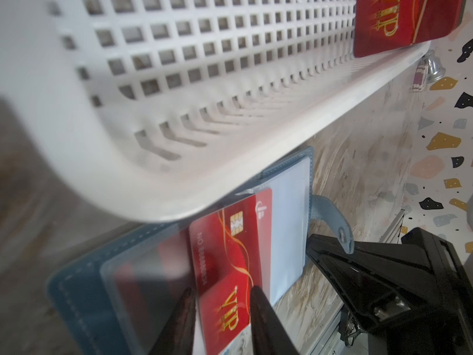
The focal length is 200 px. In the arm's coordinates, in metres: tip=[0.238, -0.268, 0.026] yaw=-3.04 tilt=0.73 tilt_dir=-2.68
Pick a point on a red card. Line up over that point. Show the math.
Red card: at (228, 233)
Going straight down, the gripper lands at: (210, 292)
Gap right in the image ≈ 0.011 m
Gap up in the image ≈ 0.027 m
Image right, in the arm's axes = (cos(yaw), sin(yaw)) = (cos(-3.04), sin(-3.04)) = (-0.995, -0.101)
Image up, in the arm's axes = (-sin(yaw), cos(yaw)) = (0.101, -0.995)
Move = gap right * image right + gap up * image up = 0.011 * (-0.995, -0.101) + 0.027 * (0.101, -0.995) = (-0.008, -0.028) m
Goal = tip + move = (0.238, -0.268) + (-0.008, -0.028) = (0.230, -0.296) m
Length of the move = sqrt((-0.008)^2 + (-0.028)^2) = 0.029 m
Lined up before moving (within 0.02 m)? 0.029 >= 0.02, so no
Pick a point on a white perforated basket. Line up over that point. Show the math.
White perforated basket: at (159, 96)
Going straight down, the gripper lands at: (210, 292)
Gap right in the image ≈ -0.019 m
Gap up in the image ≈ 0.084 m
Image right, in the arm's axes = (cos(yaw), sin(yaw)) = (cos(-3.04), sin(-3.04)) = (-0.995, -0.101)
Image up, in the arm's axes = (-sin(yaw), cos(yaw)) = (0.101, -0.995)
Move = gap right * image right + gap up * image up = -0.019 * (-0.995, -0.101) + 0.084 * (0.101, -0.995) = (0.027, -0.082) m
Goal = tip + move = (0.238, -0.268) + (0.027, -0.082) = (0.265, -0.350) m
Length of the move = sqrt(0.027^2 + (-0.082)^2) = 0.086 m
Lined up before moving (within 0.02 m)? 0.086 >= 0.02, so no
